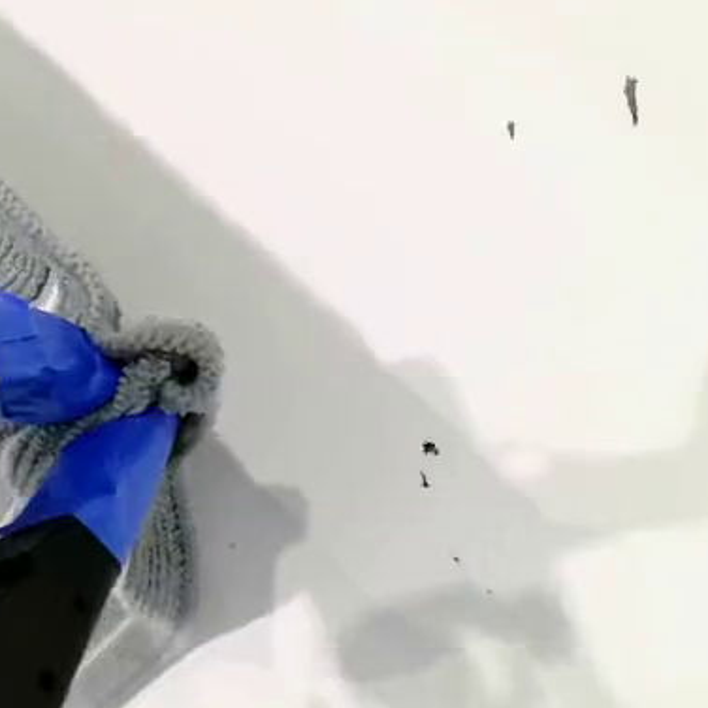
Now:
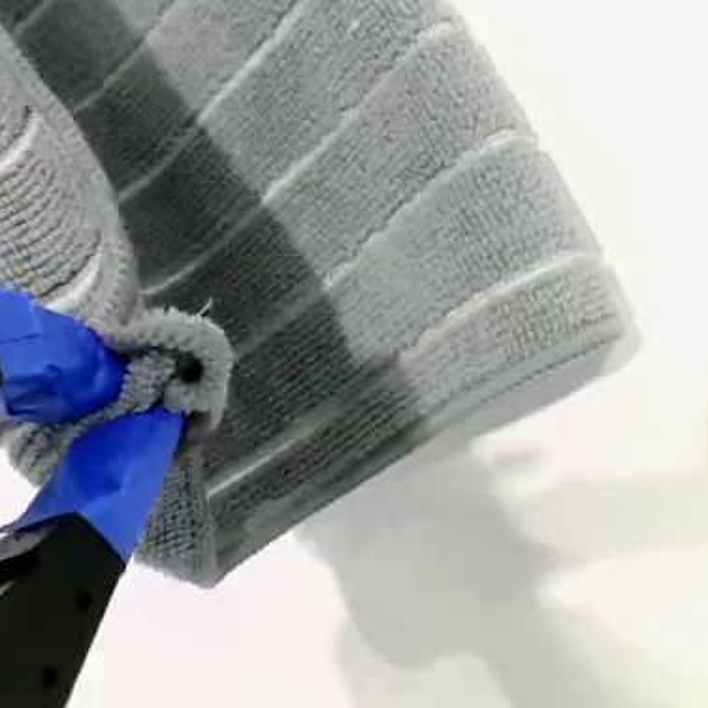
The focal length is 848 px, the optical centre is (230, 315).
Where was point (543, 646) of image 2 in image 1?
out of view
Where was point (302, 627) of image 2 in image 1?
out of view
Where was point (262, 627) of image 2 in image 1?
out of view
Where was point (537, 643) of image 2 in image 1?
out of view
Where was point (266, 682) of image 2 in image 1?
out of view
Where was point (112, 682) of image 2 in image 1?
out of view
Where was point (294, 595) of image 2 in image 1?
out of view
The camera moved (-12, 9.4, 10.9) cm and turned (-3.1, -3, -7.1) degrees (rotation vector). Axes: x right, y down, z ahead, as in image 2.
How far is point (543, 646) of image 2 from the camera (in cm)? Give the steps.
Same point in image 1: out of view, so can't triangulate
Estimated depth ≈ 18.7 cm
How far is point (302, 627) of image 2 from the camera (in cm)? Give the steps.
Same point in image 1: out of view, so can't triangulate
Estimated depth ≈ 21.8 cm
